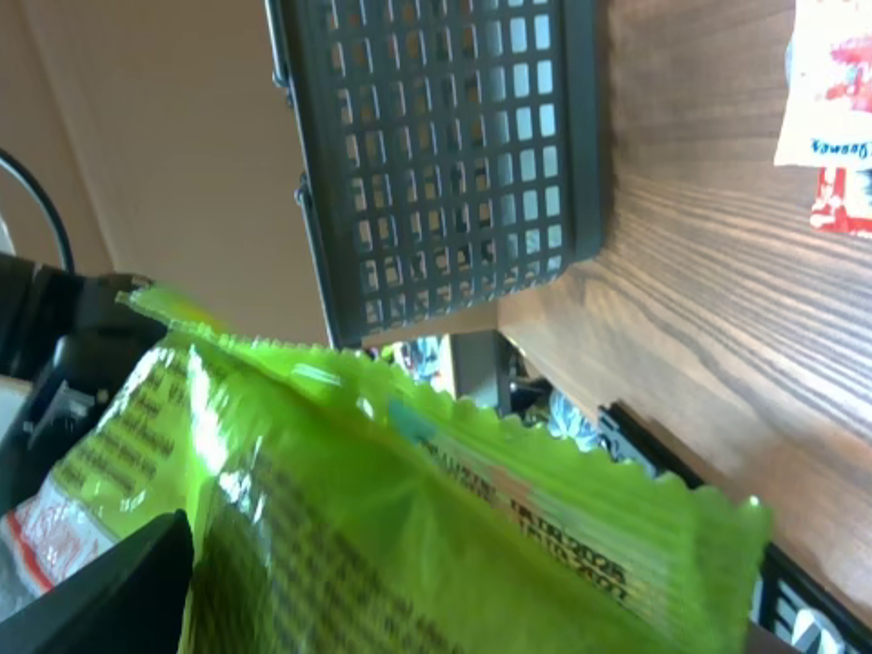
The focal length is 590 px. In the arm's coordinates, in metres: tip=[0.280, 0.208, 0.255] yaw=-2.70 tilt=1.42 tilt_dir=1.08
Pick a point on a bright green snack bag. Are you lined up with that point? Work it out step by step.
Bright green snack bag: pixel (318, 460)
Spot straight below the gripper: (381, 541)
Error right in the picture ≈ -0.013 m
Error up in the picture ≈ 0.005 m
Picture right, in the arm's axes = (cos(yaw), sin(yaw)) = (cos(-2.70), sin(-2.70)) = (-0.904, -0.427)
Picture up, in the arm's axes = (-sin(yaw), cos(yaw)) = (0.427, -0.904)
Move = error right × picture right + error up × picture up = -0.013 × (-0.904, -0.427) + 0.005 × (0.427, -0.904) = (0.014, 0.001) m
Target = tip + move = (0.280, 0.208) + (0.014, 0.001) = (0.294, 0.209) m
Distance to move = √(0.014² + 0.001²) = 0.014 m
Lined up (within 0.02 m)? 0.014 < 0.02, so yes
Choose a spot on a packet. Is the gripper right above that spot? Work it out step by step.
Packet: pixel (871, 46)
Spot straight below the gripper: (381, 541)
Error right in the picture ≈ -0.160 m, ignoring height (the point only appears right of the landing spot because of the viewpoint)
Error up in the picture ≈ -0.054 m, ignoring height (the point only appears above the landing spot because of the viewpoint)
Picture right, in the arm's axes = (cos(yaw), sin(yaw)) = (cos(-2.70), sin(-2.70)) = (-0.904, -0.427)
Picture up, in the arm's axes = (-sin(yaw), cos(yaw)) = (0.427, -0.904)
Move = error right × picture right + error up × picture up = -0.160 × (-0.904, -0.427) + (-0.054) × (0.427, -0.904) = (0.122, 0.117) m
Target = tip + move = (0.280, 0.208) + (0.122, 0.117) = (0.402, 0.325) m
Distance to move = √(0.122² + 0.117²) = 0.169 m
Lined up (within 0.02 m)? 0.169 ≥ 0.02, so no
